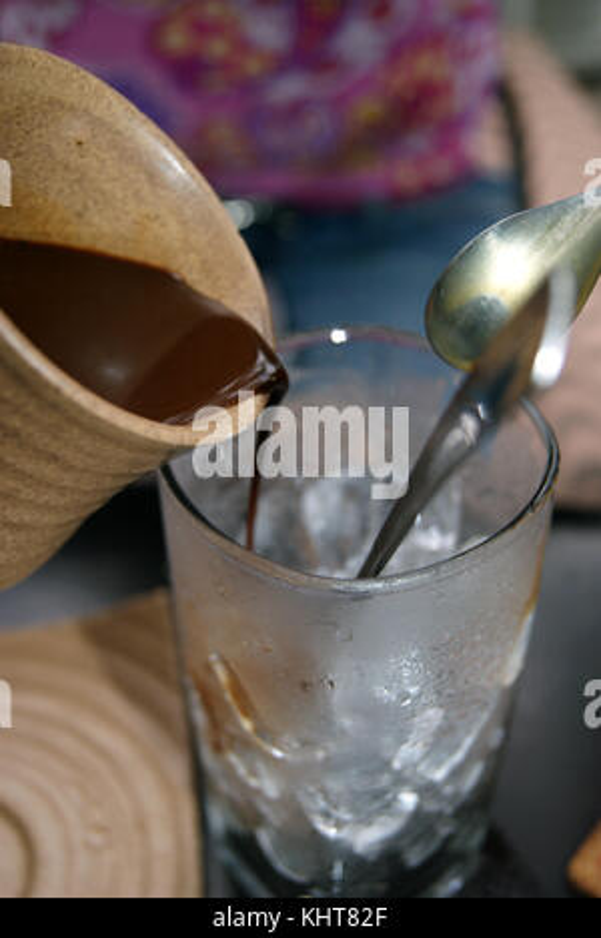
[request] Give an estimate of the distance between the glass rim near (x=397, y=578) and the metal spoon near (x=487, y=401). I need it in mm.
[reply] 40
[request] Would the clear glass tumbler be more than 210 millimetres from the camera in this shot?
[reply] yes
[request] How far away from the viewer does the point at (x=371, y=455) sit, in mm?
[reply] 401
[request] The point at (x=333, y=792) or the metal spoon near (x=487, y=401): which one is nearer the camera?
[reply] metal spoon near (x=487, y=401)
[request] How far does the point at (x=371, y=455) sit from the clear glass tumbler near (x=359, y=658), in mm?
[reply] 81
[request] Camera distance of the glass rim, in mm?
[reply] 316
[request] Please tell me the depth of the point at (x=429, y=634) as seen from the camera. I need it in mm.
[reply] 331
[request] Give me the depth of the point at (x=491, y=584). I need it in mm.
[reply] 332
